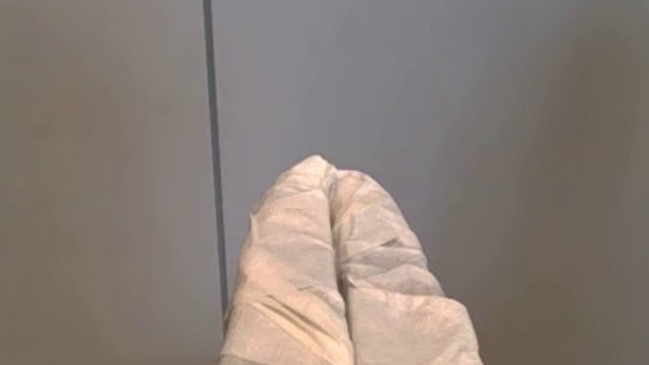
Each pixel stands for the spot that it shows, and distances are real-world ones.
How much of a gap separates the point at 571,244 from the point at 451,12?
0.212m

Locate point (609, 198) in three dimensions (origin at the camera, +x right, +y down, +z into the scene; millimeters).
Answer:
(207, 14, 600)

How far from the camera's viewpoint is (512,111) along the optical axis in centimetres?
55.7

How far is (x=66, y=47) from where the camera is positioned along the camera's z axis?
0.506m

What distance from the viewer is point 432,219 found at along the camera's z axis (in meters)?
0.594

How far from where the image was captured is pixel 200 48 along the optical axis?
0.513m

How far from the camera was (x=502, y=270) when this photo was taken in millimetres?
624

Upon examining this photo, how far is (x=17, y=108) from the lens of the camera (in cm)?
52.3

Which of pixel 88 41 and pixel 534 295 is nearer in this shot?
pixel 88 41

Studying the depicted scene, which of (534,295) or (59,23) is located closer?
(59,23)

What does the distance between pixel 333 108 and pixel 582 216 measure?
0.683ft

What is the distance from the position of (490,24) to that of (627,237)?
0.686ft

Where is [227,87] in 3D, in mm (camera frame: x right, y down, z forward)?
(-64, -62, 529)

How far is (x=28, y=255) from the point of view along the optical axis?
1.909 ft

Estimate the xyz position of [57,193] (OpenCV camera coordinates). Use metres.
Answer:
(-0.191, 0.009, 0.558)

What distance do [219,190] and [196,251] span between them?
5.6cm

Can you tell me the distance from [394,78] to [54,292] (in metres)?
0.304

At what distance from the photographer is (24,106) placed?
523 millimetres

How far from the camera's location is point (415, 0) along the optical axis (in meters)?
0.511

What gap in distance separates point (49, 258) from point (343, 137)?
9.38 inches
